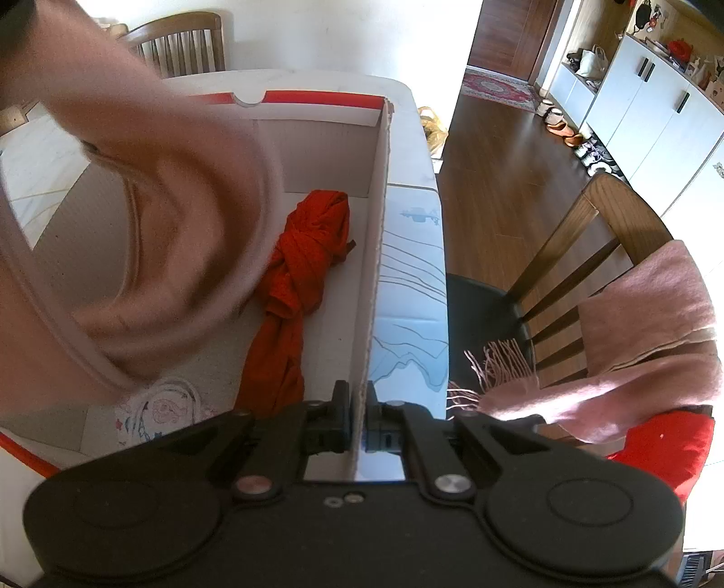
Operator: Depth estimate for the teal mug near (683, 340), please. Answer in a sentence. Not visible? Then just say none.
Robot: none
